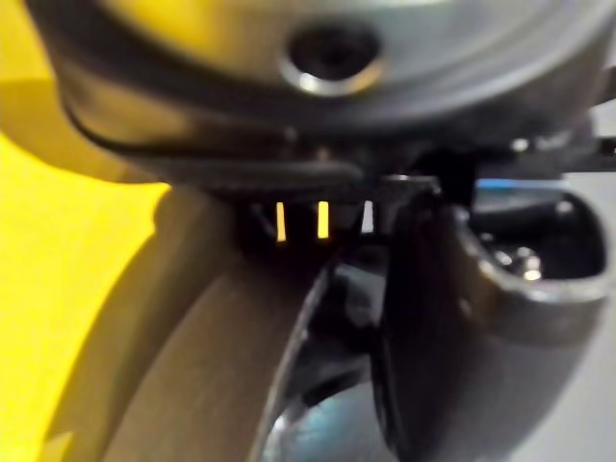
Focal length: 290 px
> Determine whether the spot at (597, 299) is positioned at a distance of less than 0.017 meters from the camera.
No.
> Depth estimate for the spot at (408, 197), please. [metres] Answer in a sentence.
I'd estimate 0.061 meters.
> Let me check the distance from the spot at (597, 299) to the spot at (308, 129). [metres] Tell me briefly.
approx 0.047 meters
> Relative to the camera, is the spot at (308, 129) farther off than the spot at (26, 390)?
No.
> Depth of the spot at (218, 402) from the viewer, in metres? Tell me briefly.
0.057 meters.
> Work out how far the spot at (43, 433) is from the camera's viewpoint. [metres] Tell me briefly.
Roughly 0.072 meters.
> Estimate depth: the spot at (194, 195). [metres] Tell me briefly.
Close to 0.067 meters.
